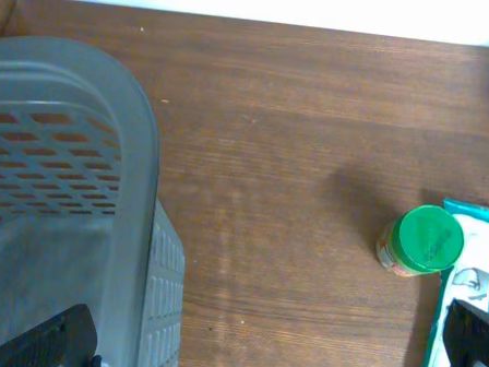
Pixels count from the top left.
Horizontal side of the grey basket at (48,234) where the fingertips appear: right
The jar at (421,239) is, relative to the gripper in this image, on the right.
